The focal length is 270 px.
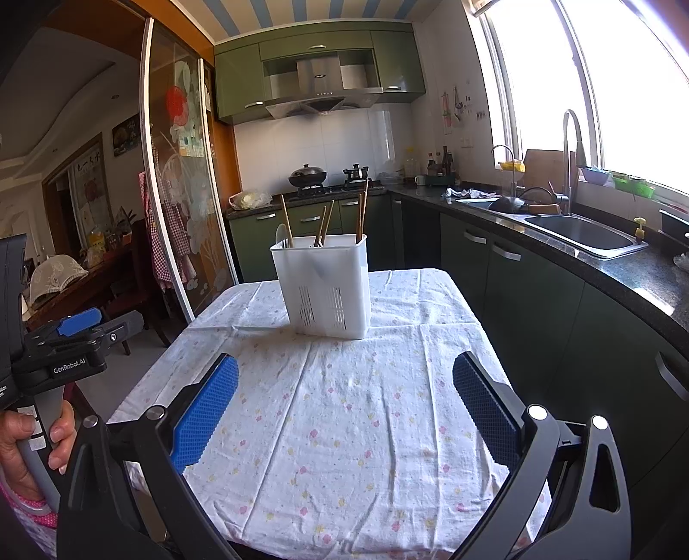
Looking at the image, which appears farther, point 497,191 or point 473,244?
point 497,191

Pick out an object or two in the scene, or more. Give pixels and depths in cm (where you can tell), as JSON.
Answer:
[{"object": "wok", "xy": [307, 175], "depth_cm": 199.1}, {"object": "sink", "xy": [590, 235]}, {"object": "pale spoon", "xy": [282, 235]}, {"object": "cloth-covered table", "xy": [345, 409], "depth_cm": 29.7}, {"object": "white plastic utensil holder", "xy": [325, 291], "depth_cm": 39.9}]

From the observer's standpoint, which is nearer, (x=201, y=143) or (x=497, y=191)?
(x=497, y=191)

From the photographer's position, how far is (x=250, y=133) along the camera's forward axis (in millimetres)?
2118

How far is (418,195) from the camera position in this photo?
1.453 metres

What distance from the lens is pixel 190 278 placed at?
4.330ft

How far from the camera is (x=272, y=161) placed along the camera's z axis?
2247 millimetres

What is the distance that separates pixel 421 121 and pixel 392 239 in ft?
3.928

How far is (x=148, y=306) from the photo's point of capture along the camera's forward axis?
1591 millimetres

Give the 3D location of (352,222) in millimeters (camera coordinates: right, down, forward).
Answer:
(81, -479, 2014)

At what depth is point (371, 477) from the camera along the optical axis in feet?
0.685

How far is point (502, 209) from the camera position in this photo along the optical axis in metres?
0.903

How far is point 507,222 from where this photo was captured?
0.682 meters

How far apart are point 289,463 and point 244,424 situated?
8.6cm

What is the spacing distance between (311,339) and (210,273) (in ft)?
4.650

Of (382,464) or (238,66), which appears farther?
(238,66)

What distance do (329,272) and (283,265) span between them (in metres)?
0.077

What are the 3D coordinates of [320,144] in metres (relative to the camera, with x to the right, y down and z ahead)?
(-0.203, -1.307, 2.231)
